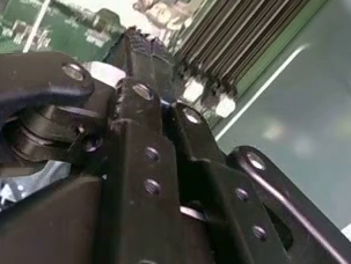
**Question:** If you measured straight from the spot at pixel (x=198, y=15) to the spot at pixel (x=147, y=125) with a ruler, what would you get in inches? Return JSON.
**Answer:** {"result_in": 5.0}

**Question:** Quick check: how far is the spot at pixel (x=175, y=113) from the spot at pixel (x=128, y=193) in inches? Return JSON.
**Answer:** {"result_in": 2.2}

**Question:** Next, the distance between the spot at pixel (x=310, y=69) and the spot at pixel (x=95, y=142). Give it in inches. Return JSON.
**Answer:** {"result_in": 5.6}

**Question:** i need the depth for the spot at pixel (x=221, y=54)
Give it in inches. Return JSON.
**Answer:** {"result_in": 9.5}

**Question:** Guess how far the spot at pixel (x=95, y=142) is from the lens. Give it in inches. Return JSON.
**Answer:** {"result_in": 4.5}

